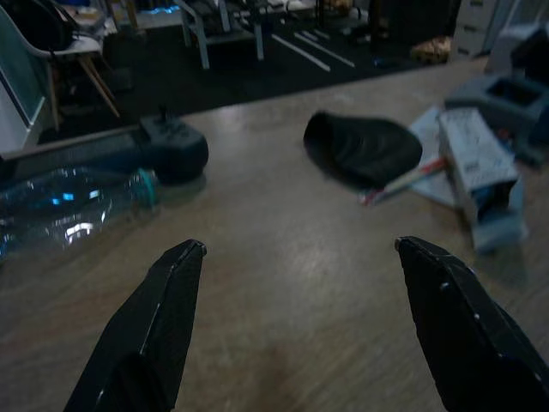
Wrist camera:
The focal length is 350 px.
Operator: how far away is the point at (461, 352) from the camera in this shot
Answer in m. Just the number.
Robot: 0.072
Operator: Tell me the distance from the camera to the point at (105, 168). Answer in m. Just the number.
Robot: 0.264
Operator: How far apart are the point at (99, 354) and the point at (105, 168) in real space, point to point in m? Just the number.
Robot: 0.229
